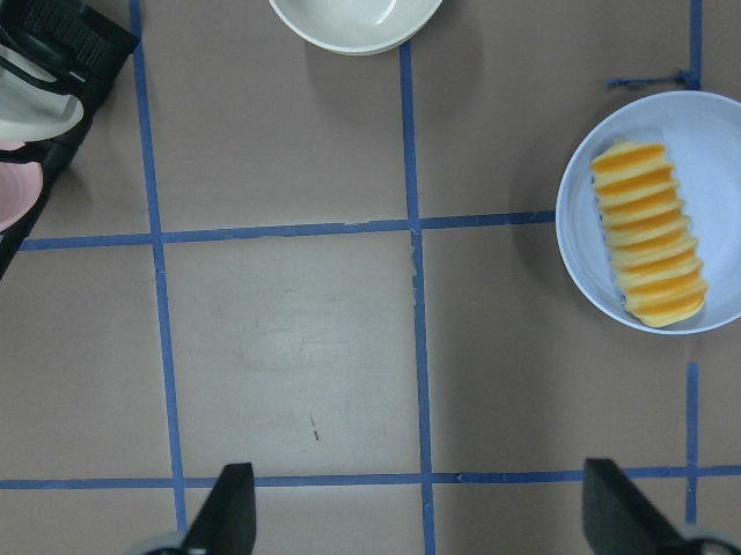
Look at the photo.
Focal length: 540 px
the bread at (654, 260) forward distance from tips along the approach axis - 10.9 inches
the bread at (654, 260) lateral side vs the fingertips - Right
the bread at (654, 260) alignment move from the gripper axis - 8.2 inches to the right; 1.7 inches up
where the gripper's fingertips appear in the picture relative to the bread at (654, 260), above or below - Below
